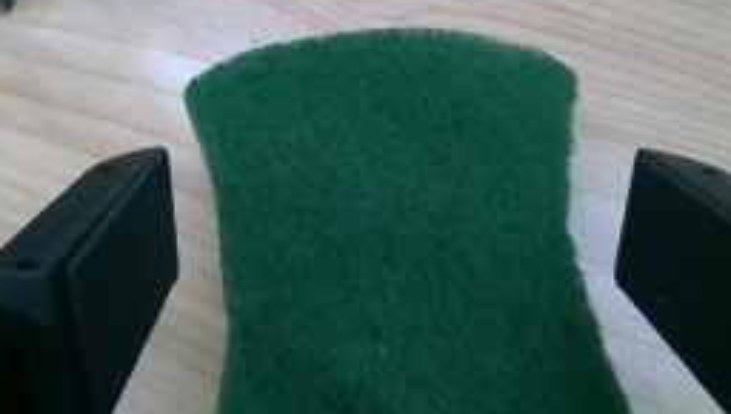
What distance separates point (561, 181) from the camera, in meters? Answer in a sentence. From where the picture was taken, point (561, 181) is about 0.121 m away.
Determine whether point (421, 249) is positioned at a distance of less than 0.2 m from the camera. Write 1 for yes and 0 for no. 1
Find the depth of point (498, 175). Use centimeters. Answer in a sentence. The distance from the camera to point (498, 175) is 11.7 cm.
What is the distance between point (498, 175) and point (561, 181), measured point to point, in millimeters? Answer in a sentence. The vector from point (498, 175) to point (561, 181) has a length of 13 mm.
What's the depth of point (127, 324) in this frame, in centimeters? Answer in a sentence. The distance from the camera to point (127, 324) is 8.0 cm.
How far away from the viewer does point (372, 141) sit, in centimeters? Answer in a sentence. In camera coordinates, point (372, 141) has a depth of 11.9 cm.
